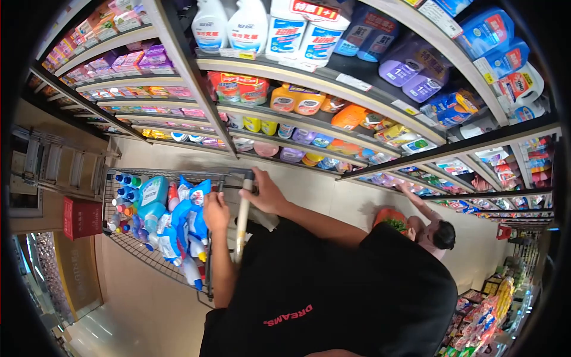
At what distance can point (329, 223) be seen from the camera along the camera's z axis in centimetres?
45.9

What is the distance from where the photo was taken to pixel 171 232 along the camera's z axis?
1.806 ft

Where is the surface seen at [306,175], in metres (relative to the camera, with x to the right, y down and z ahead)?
(0.166, -0.061, 1.564)

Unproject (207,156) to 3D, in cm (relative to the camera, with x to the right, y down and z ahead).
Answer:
(-69.4, -22.9, 147.2)

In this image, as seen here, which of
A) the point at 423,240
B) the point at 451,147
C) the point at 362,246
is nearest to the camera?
the point at 362,246

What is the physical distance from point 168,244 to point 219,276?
303mm

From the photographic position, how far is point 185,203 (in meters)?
0.602

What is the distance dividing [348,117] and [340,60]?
0.802ft

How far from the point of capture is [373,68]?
455 millimetres

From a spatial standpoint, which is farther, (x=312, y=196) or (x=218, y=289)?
(x=312, y=196)

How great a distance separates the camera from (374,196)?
1.763 metres

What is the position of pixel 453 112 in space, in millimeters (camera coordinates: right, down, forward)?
(533, -224, 371)

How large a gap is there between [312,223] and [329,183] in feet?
3.738

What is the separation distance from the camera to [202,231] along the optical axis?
0.662 meters

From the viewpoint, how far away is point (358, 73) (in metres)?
0.436

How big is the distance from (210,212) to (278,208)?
0.659ft

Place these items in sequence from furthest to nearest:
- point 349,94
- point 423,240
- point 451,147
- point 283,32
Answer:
1. point 423,240
2. point 451,147
3. point 349,94
4. point 283,32

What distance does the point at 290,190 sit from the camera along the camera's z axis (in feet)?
5.452

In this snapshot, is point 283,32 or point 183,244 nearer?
point 283,32

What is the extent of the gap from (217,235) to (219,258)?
6.7cm

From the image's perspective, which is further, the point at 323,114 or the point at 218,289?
the point at 323,114

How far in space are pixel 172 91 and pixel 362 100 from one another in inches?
28.39

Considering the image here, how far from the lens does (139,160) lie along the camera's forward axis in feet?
4.571
